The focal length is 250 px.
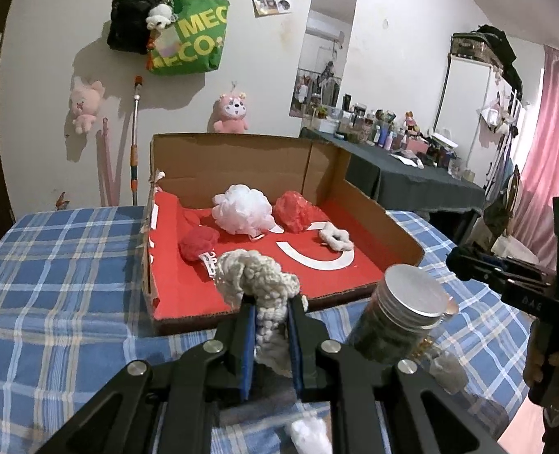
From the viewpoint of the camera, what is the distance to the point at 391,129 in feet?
4.57

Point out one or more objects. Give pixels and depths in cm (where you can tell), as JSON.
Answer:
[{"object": "white star-shaped ring", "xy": [335, 237]}, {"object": "blue plaid table", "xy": [44, 299]}, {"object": "cream knotted rope toy", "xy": [257, 278]}, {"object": "white puff", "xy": [243, 215], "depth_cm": 34.2}, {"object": "red-lined cardboard box", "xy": [376, 213], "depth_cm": 41.0}, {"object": "white roll", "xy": [311, 443], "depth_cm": 13.3}]

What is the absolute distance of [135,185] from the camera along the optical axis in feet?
3.32

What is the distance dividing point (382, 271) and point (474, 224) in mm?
1661

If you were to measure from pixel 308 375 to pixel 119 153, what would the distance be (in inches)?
53.84

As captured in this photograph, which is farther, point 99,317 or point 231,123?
point 231,123

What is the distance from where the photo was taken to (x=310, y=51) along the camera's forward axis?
1.14 metres

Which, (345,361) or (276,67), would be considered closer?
(345,361)

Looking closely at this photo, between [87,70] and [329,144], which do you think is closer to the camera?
[329,144]

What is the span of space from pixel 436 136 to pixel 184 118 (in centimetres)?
174.0

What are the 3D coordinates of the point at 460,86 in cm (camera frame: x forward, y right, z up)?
(137.9, 144.9, 113.2)

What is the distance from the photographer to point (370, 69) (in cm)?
130.4

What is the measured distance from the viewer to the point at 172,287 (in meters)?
0.25

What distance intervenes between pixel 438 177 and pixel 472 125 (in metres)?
0.84

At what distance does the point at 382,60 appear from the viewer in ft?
4.22

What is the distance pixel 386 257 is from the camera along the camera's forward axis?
0.39 m

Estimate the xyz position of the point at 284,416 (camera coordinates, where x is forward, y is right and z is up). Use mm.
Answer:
(169, 6, -160)

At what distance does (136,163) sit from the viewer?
3.243 feet
